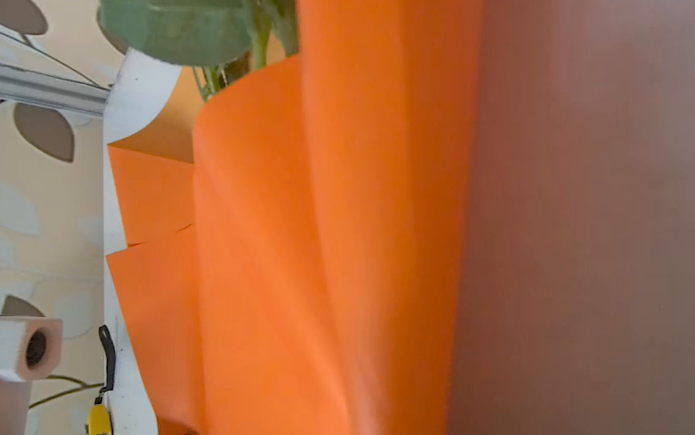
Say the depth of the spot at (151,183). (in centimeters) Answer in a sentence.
In this image, the depth of the spot at (151,183) is roughly 24.5 centimeters.
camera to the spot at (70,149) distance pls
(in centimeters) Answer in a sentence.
The range from the camera to the spot at (70,149) is 69.6 centimeters.
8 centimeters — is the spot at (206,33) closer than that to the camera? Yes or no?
No
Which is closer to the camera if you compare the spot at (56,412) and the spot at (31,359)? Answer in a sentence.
Of the spot at (56,412) and the spot at (31,359), the one in front from the camera's view is the spot at (31,359).
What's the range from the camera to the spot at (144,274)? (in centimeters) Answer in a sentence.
The spot at (144,274) lies at roughly 24.0 centimeters from the camera.
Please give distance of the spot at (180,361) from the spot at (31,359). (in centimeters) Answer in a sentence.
distance from the spot at (180,361) to the spot at (31,359) is roughly 8.1 centimeters
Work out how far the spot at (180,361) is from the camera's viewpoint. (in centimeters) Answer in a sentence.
The camera sees the spot at (180,361) at a depth of 23.7 centimeters.
